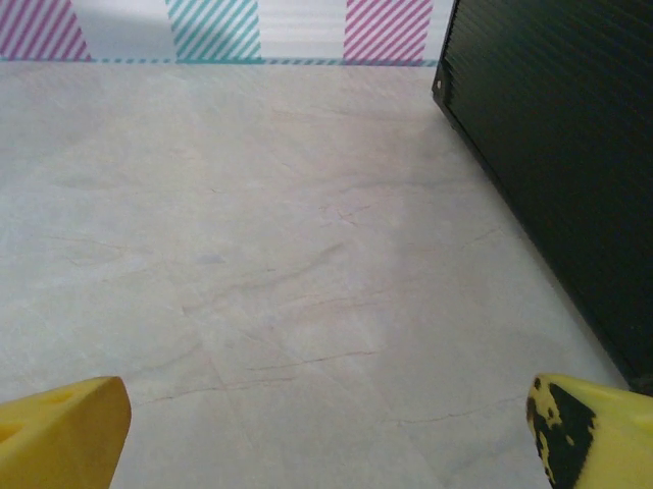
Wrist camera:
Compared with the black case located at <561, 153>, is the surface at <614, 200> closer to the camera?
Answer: Yes.
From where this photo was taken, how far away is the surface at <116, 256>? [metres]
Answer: Around 0.223 meters.
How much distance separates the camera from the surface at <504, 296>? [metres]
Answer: Around 0.212 meters.
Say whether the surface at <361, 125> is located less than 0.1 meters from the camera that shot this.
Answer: No.
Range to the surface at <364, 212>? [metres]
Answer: Around 0.254 meters.
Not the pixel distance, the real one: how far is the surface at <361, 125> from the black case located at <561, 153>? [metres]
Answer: Around 0.162 meters.
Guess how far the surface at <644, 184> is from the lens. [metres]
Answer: Around 0.155 meters.
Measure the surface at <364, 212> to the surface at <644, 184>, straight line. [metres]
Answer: Around 0.140 meters.
